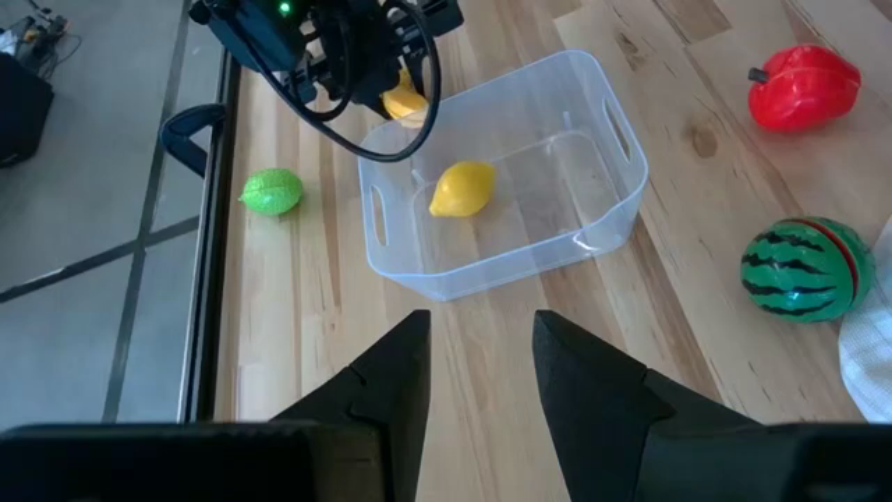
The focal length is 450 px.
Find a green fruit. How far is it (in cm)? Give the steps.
Position in the image: (273, 187)
Edges: (243, 192), (301, 192)
Size in the image = 301 - 243 = 58 px
Physical size: about 5.8 cm
Depth = focal length * physical size / size in the image = 450 * 5.8 / 58 = 45.0 cm
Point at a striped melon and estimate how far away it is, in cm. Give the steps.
Position in the image: (806, 262)
Edges: (807, 218), (807, 321)
Size in the image = 321 - 218 = 103 px
Physical size: about 5.9 cm
Depth = focal length * physical size / size in the image = 450 * 5.9 / 103 = 25.8 cm
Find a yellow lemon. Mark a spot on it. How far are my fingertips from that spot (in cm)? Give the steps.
Where the fingertips would meet: at (491, 334), depth: about 11.0 cm
Yellow lemon: at (466, 183), depth: about 37.9 cm
Ahead = object depth - fingertip depth = 37.9 - 11.0 = 26.9 cm
Right of the fingertips: about 0.4 cm
Down from the fingertips: about -7.9 cm
Total distance = sqrt(ahead^2 + right^2 + down^2) = sqrt(26.9^2 + 0.4^2 + (-7.9)^2) = 28.0 cm
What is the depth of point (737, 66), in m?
0.367
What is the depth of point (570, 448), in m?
0.083
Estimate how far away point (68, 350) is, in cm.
190.6
